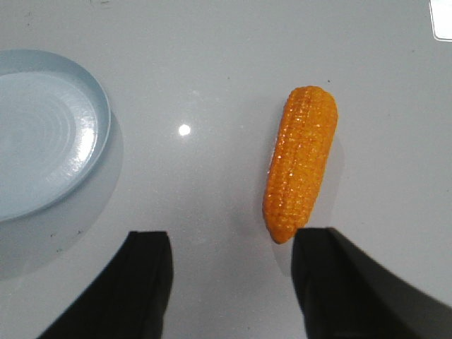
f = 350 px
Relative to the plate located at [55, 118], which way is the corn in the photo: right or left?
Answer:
Right
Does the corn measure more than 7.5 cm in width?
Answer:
No
